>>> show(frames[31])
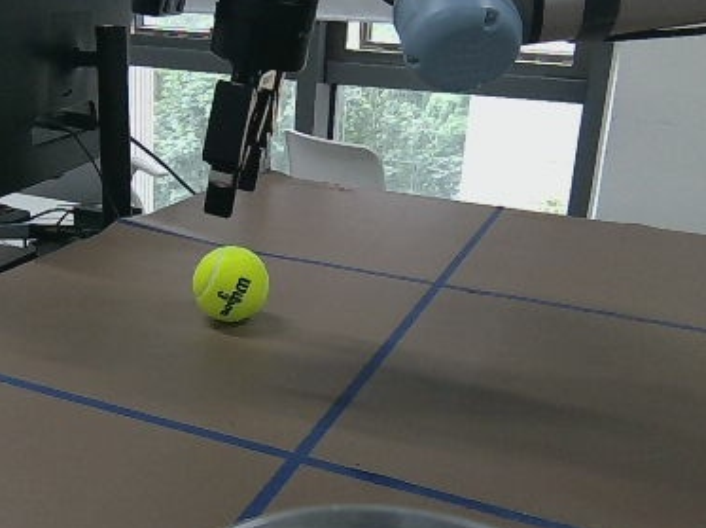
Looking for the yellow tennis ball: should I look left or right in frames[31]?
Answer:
Left
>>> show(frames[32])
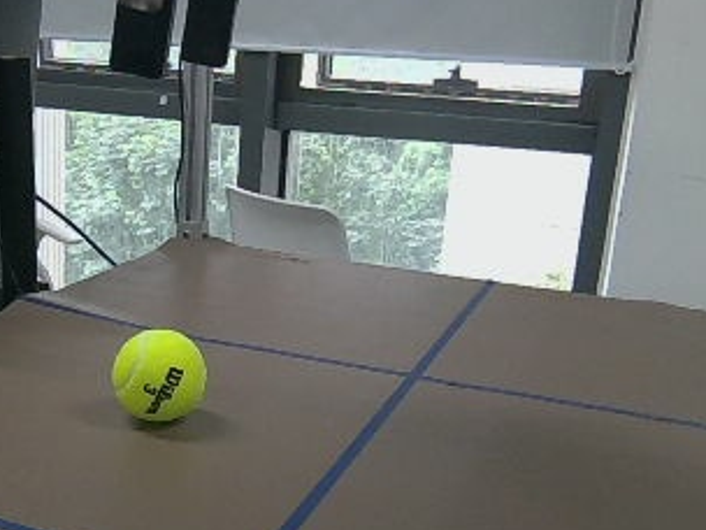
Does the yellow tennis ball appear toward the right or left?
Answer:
Left
